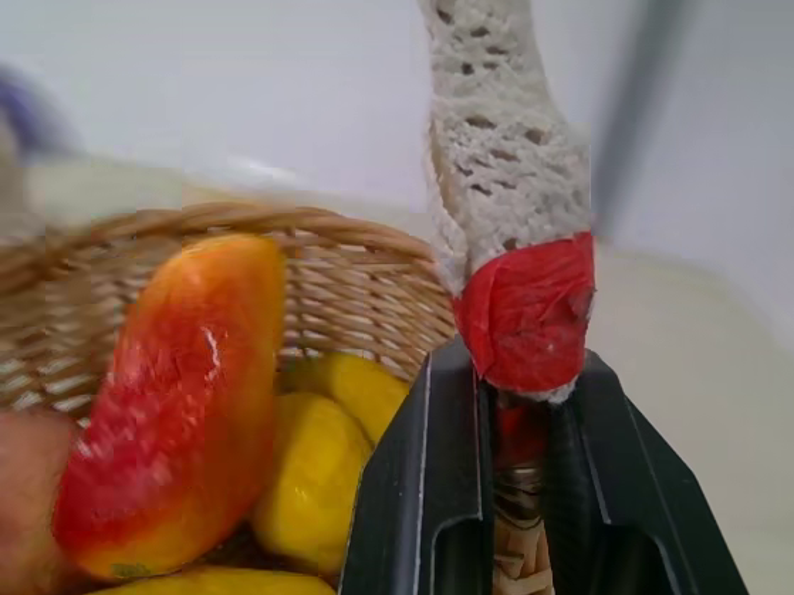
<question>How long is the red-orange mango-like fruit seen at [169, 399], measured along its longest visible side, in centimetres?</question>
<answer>It's 10.6 cm long.</answer>
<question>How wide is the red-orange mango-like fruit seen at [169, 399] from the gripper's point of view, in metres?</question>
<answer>Around 0.050 m, I'd say.</answer>
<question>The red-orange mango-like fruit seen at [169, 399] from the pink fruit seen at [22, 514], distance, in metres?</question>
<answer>roughly 0.056 m</answer>
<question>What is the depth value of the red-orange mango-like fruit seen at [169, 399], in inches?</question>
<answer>Maybe 5.9 in.</answer>
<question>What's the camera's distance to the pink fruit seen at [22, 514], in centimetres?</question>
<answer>About 15.5 cm from the camera.</answer>
